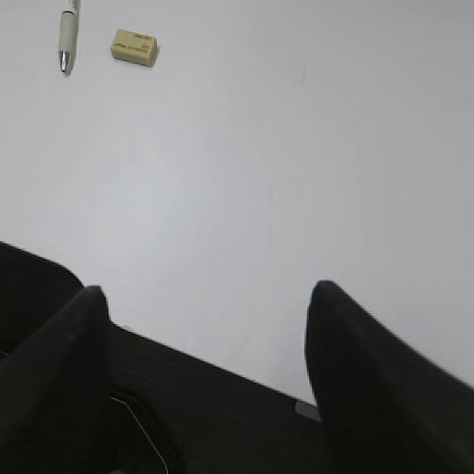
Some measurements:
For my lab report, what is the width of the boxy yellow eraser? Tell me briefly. 2.3 cm wide.
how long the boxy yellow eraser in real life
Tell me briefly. Maybe 3.4 cm.
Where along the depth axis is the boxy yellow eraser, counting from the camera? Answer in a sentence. That's 38.0 cm.
